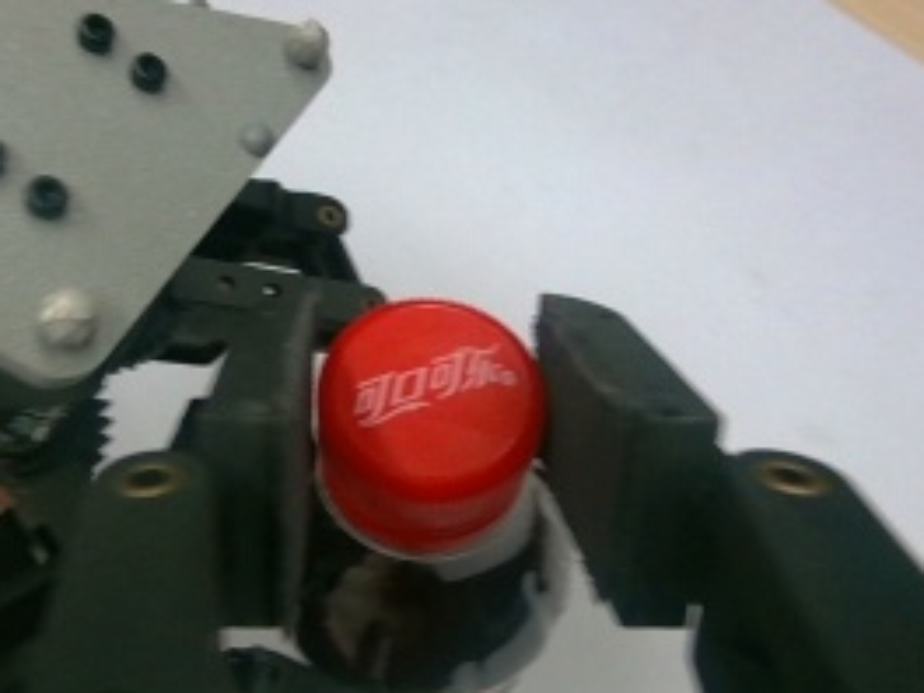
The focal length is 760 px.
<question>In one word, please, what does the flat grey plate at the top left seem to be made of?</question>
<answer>Metal</answer>
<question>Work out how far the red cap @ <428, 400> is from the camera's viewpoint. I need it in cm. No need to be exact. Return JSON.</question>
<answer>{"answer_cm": 9}</answer>
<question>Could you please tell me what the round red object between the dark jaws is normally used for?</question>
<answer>It is a cap normally used to close a bottle and keep the drink from spilling.</answer>
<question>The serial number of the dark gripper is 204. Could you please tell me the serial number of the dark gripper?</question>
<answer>The serial number of the dark gripper is 204.</answer>
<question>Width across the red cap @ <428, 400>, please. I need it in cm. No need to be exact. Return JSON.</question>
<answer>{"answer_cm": 3}</answer>
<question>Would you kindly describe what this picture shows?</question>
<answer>A dark robotic gripper has its two jaws on either side of a bottle with a red cap bearing white Chinese writing, above a white surface.</answer>
